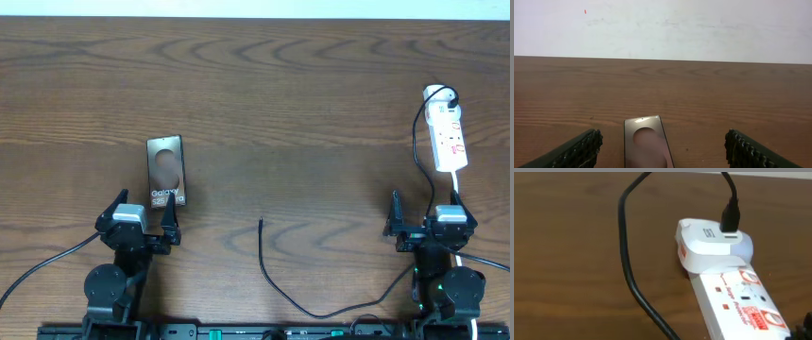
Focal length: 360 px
Checking: how far is point <585, 212> from my camera right now?
a. 0.466 m b. 0.292 m
Answer: a
What is the Euclidean distance between point <542, 281> and the white adapter located at <713, 240>?
a. 0.057 m b. 0.174 m c. 0.099 m
Answer: b
Estimate the distance between the camera and point <751, 221>.
a. 0.514 m b. 0.237 m
Answer: a
